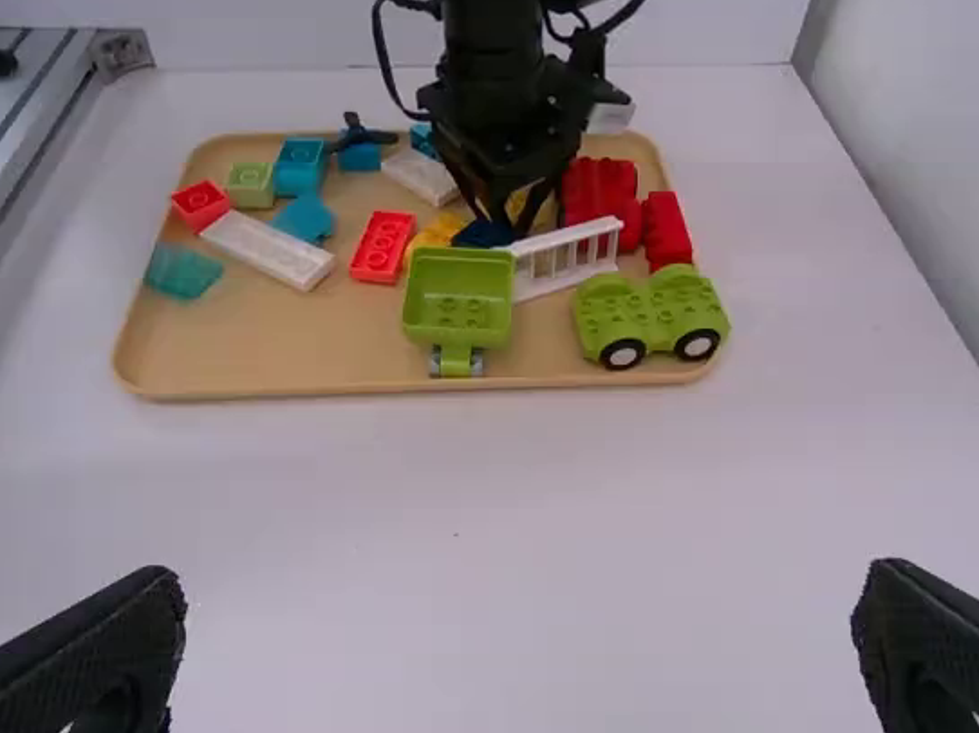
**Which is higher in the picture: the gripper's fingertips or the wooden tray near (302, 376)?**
The wooden tray near (302, 376)

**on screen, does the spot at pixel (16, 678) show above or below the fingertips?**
Below

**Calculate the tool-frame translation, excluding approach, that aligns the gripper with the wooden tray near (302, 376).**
0.137 m left and 0.136 m down

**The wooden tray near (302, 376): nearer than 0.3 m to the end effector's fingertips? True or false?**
False

